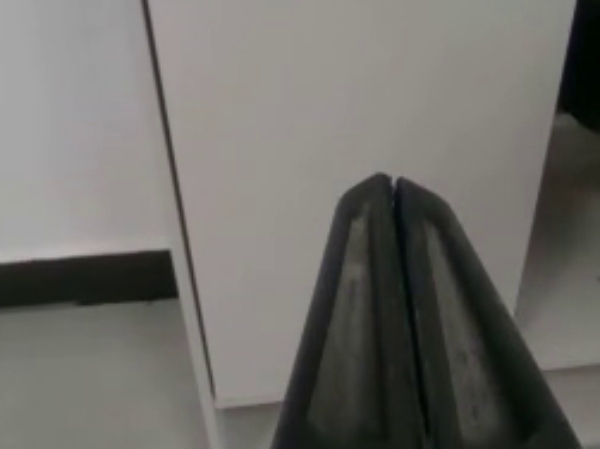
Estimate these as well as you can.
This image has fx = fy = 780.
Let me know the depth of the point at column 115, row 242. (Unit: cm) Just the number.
83.4
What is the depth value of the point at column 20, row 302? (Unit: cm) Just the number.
86.2
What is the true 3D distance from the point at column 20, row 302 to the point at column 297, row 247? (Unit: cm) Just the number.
45.5
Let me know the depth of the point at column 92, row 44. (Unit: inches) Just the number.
27.3
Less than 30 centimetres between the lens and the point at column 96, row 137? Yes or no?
No.
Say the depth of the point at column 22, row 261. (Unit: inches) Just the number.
32.7
